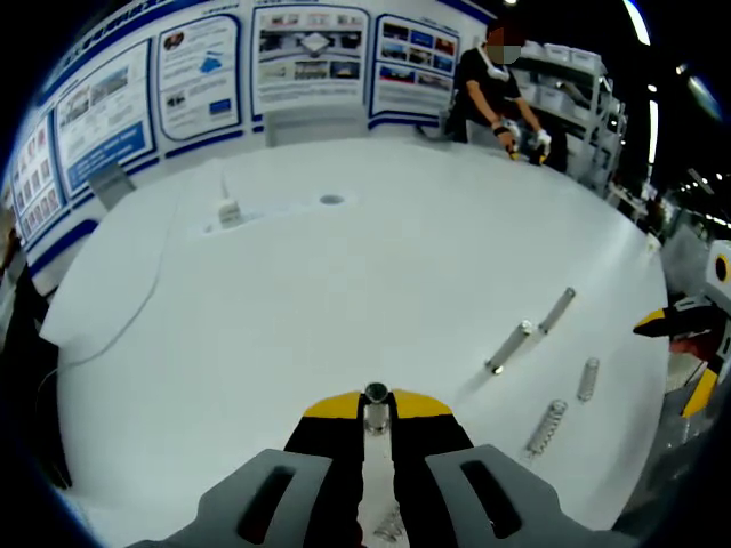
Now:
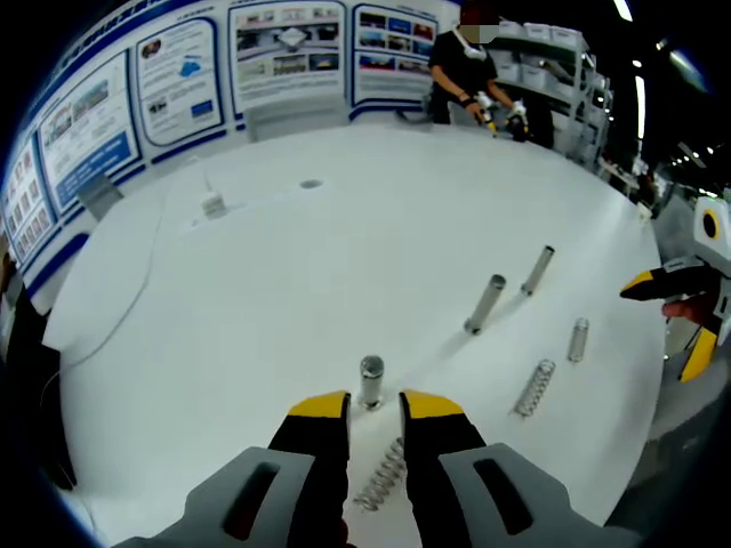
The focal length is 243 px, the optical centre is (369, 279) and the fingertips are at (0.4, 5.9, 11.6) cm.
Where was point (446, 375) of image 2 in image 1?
[465, 410]
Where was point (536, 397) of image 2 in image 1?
[547, 436]
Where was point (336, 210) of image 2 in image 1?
[357, 229]
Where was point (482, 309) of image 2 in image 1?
[505, 351]
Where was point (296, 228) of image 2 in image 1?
[315, 246]
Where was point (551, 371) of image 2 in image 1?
[562, 411]
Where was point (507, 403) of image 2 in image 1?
[521, 440]
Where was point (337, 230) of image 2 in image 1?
[358, 251]
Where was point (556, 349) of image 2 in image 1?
[568, 389]
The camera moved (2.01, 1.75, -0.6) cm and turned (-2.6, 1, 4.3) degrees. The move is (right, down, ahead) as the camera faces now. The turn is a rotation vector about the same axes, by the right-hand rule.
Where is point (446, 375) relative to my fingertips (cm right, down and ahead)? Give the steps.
Match in image 1: (465, 410)
Lens distortion: too large to triangulate
Estimated depth ≈ 16.1 cm
Right of the camera ≈ 5.6 cm
Down from the camera ≈ 7.0 cm
From the fingertips = (right, down, depth) - fingertips = (5.6, 7.0, 16.1) - (0.4, 5.9, 11.6) = (5.2, 1.1, 4.5) cm
Between the fingers? no
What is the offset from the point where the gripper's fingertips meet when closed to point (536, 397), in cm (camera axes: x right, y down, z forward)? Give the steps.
Match in image 1: (547, 436)
Lens distortion: too large to triangulate
Estimated depth ≈ 13.4 cm
Right of the camera ≈ 12.5 cm
Down from the camera ≈ 8.9 cm
From the fingertips = (right, down, depth) - fingertips = (12.5, 8.9, 13.4) - (0.4, 5.9, 11.6) = (12.1, 3.0, 1.8) cm
Between the fingers? no
